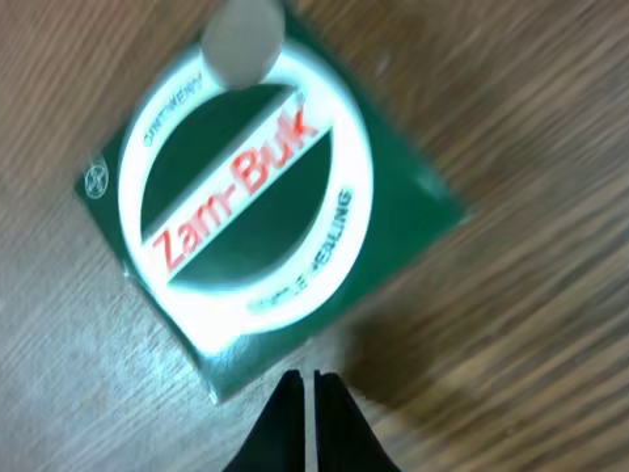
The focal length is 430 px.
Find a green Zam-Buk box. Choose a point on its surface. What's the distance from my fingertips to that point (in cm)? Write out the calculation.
Where the fingertips would meet: at (318, 390), depth ≈ 9.5 cm
Green Zam-Buk box: at (266, 202), depth ≈ 8.1 cm
Ahead = object depth - fingertip depth = 8.1 - 9.5 = -1.4 cm
Right of the fingertips ≈ -1.0 cm
Down from the fingertips ≈ -4.1 cm
Total distance = √(ahead² + right² + down²) = √((-1.4)² + (-1.0)² + (-4.1)²) = 4.4 cm
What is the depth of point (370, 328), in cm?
10.2
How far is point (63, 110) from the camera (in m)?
0.133
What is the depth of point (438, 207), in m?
0.075
